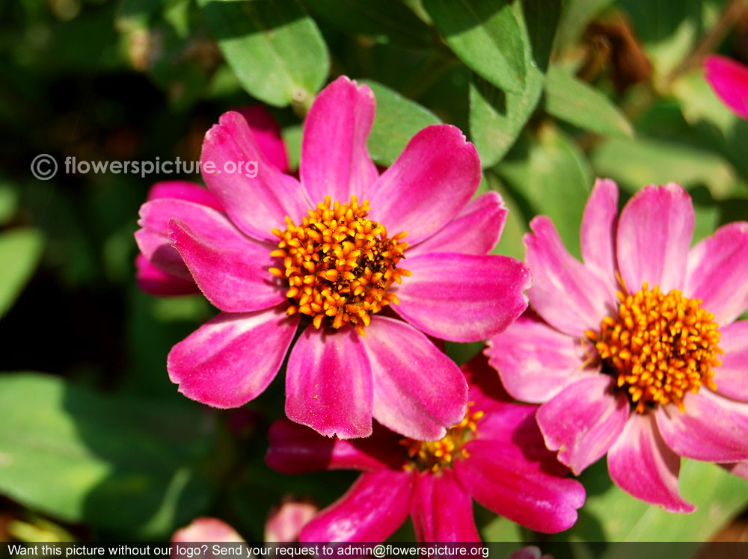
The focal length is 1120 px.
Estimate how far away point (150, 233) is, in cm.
13.7
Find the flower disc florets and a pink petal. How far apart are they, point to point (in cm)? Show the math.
Flower disc florets: at (339, 264), depth: about 13.5 cm
Pink petal: at (463, 294), depth: about 13.5 cm
Offset in the image plane: about 1.5 cm
Depth offset = 13.5 - 13.5 = 0.0 cm
Total distance = sqrt(offset in the image plane^2 + depth offset^2) = sqrt(1.5^2 + 0.0^2) = 1.5 cm
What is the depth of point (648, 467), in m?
0.138
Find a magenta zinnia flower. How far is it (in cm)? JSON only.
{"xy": [339, 271], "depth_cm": 13.5}
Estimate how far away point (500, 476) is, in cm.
14.1
